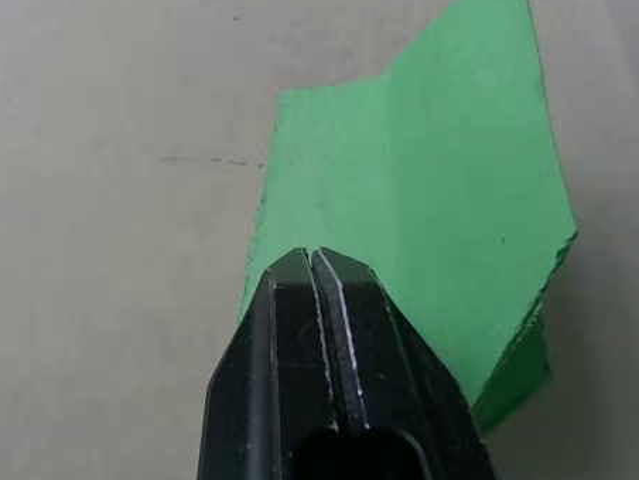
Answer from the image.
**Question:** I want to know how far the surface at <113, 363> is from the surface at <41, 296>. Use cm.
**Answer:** 2.4 centimetres

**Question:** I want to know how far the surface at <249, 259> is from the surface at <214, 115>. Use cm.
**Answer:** 5.0 centimetres

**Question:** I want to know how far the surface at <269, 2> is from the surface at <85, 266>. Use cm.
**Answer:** 11.7 centimetres

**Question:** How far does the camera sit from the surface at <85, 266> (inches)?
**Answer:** 5.0 inches

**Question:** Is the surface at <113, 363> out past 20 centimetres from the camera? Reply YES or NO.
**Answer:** NO

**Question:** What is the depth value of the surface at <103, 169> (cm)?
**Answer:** 14.3 centimetres

